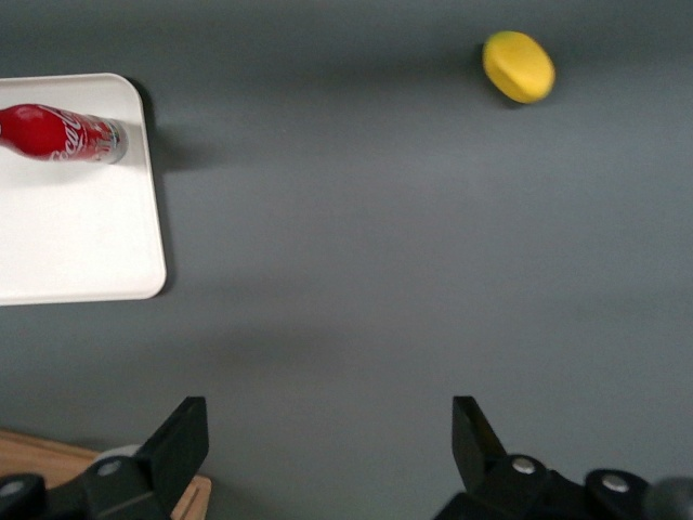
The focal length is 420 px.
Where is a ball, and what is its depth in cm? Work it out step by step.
Position in the image: (519, 66)
Endpoints: (488, 37), (547, 96)
Size in the image = √((547 - 488)² + (96 - 37)²) = 83 px
True size ≈ 9.0 cm
Depth = focal length × true size / size in the image = 420 × 9.0 / 83 = 45.5 cm
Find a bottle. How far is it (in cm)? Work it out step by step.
Position in the image: (60, 134)
Endpoints: (60, 161), (64, 111)
Size in the image = √((64 - 60)² + (161 - 111)²) = 50 px
True size ≈ 4.7 cm
Depth = focal length × true size / size in the image = 420 × 4.7 / 50 = 39.5 cm
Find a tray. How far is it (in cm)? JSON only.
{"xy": [75, 238], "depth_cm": 51.7}
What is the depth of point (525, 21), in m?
0.466
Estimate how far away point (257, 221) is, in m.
0.512
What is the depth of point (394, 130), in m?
0.490
